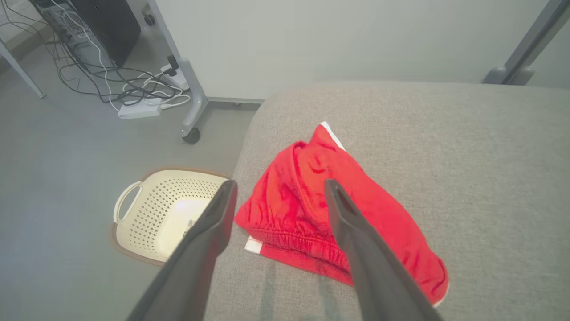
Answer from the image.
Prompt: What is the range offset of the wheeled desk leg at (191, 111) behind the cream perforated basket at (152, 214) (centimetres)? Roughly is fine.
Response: 22 cm

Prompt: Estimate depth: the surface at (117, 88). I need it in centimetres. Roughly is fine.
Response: 110 cm

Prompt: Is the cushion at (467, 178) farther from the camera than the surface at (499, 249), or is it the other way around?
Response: the cushion at (467, 178)

